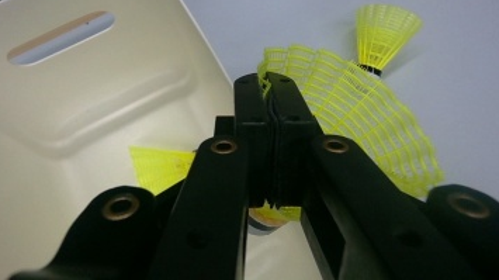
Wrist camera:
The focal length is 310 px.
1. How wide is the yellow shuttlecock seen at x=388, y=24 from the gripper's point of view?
Approximately 55 mm.
